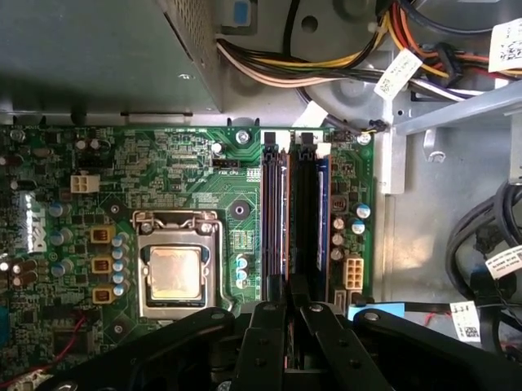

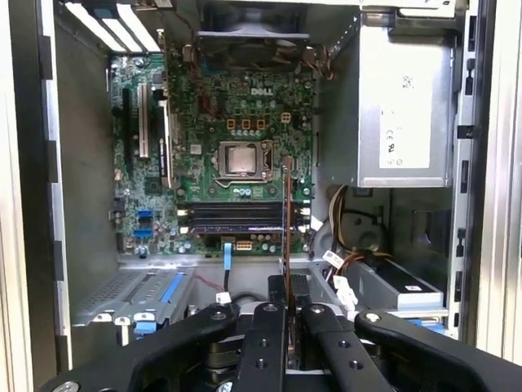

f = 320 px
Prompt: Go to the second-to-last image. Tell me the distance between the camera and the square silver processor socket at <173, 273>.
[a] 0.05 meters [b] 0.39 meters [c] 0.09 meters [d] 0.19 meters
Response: d

